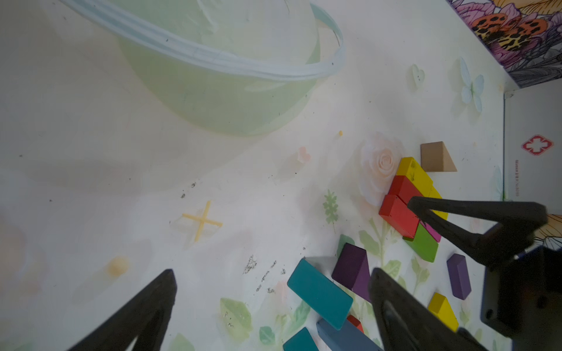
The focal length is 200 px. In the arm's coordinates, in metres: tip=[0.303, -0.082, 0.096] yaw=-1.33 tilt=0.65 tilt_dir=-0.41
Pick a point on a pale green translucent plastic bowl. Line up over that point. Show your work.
Pale green translucent plastic bowl: pixel (212, 100)
Where the gripper would land: (232, 232)
Error right in the image ~ -0.019 m
Error up in the image ~ 0.112 m
Image right, in the arm's axes = (cos(yaw), sin(yaw)) = (cos(-1.33), sin(-1.33)) = (0.238, -0.971)
Image up, in the arm's axes = (-sin(yaw), cos(yaw)) = (0.971, 0.238)
Move = error right * image right + error up * image up = -0.019 * (0.238, -0.971) + 0.112 * (0.971, 0.238) = (0.104, 0.045) m
Target = tip + move = (0.303, -0.082) + (0.104, 0.045) = (0.407, -0.037) m
Distance to move = sqrt(0.104**2 + 0.045**2) = 0.113 m
Lined up already (within 0.02 m)? 0.113 >= 0.02, so no
